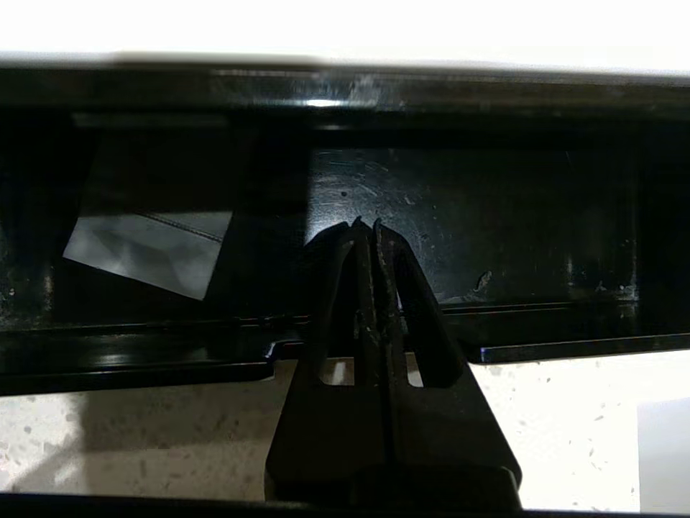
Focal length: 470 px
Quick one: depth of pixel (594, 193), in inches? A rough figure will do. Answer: 6
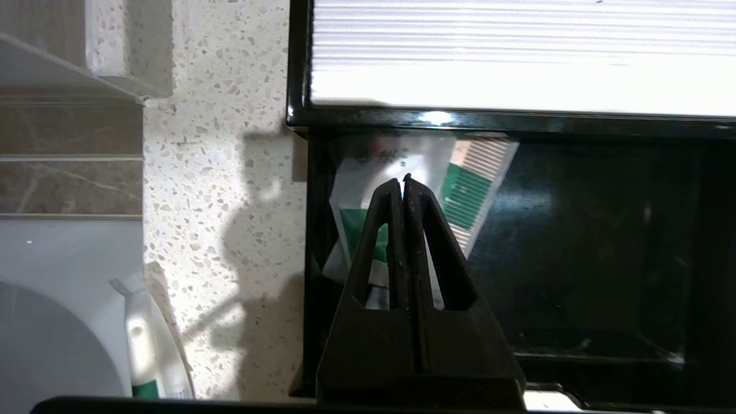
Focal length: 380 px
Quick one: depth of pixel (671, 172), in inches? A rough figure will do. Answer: 8
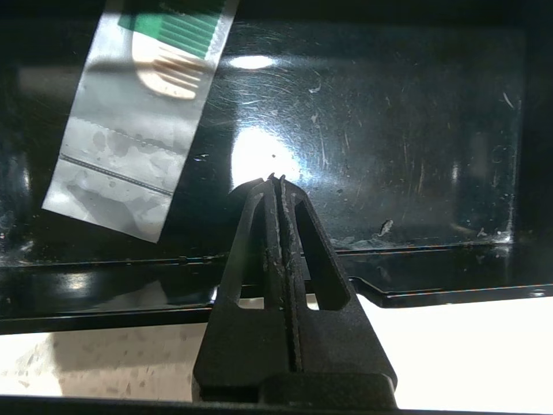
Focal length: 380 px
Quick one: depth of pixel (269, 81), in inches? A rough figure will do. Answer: 6
